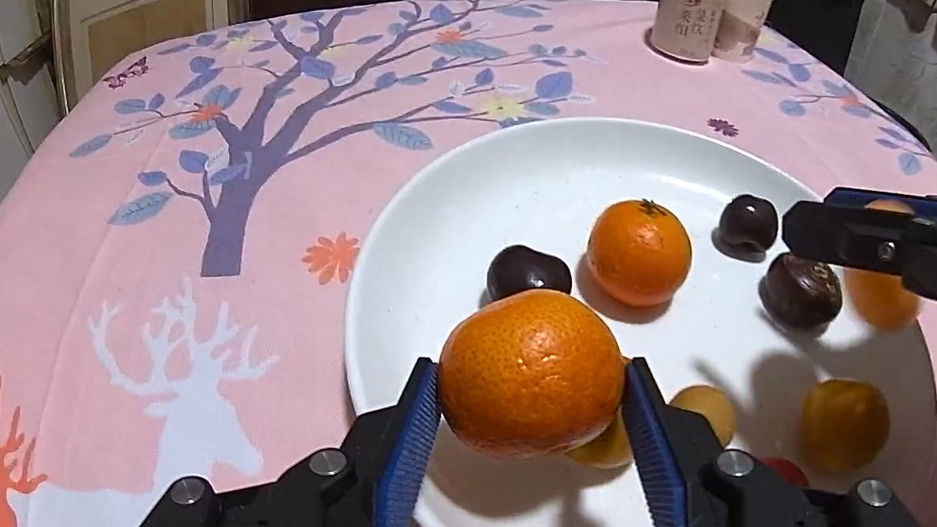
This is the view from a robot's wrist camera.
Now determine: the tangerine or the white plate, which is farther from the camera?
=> white plate
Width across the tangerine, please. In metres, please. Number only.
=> 0.043
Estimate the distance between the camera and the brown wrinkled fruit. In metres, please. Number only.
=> 0.201
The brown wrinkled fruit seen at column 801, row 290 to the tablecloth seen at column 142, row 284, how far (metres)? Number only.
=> 0.325
